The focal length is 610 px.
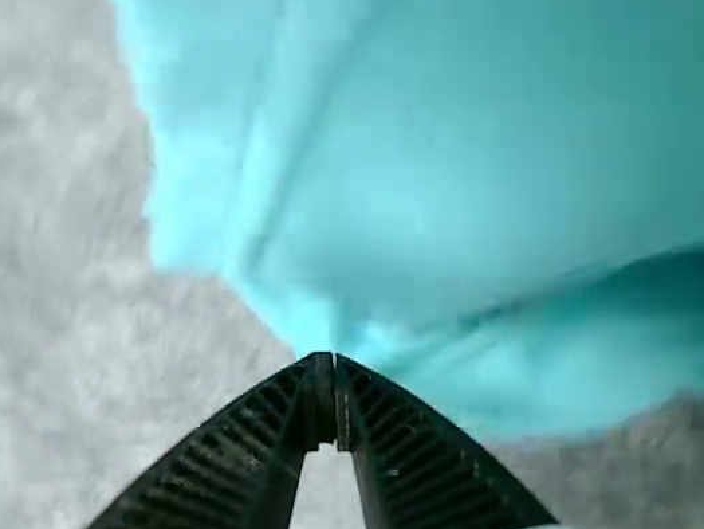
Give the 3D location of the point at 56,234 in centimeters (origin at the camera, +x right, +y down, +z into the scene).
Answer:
(-7.4, -0.8, 15.4)

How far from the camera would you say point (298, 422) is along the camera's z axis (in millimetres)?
115

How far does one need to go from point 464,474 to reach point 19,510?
0.443 ft

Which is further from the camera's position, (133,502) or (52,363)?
(52,363)

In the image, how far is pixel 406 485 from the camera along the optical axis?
91 millimetres

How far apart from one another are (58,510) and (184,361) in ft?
0.184

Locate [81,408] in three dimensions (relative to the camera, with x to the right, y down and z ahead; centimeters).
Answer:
(-7.1, 3.8, 16.0)

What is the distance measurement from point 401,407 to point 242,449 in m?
0.030

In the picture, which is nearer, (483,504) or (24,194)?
(483,504)

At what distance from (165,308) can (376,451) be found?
78 millimetres

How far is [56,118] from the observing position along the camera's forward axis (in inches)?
5.93

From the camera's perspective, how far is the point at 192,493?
0.089 m

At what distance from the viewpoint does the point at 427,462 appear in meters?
0.096

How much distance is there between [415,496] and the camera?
89 millimetres

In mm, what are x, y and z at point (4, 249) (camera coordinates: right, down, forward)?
(-88, -4, 155)

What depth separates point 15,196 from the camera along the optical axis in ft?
0.503

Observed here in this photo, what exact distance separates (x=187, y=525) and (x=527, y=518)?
4.6 centimetres

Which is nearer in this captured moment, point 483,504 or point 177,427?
point 483,504

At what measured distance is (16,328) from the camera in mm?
158

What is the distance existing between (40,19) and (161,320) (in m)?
0.078

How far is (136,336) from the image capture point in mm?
156
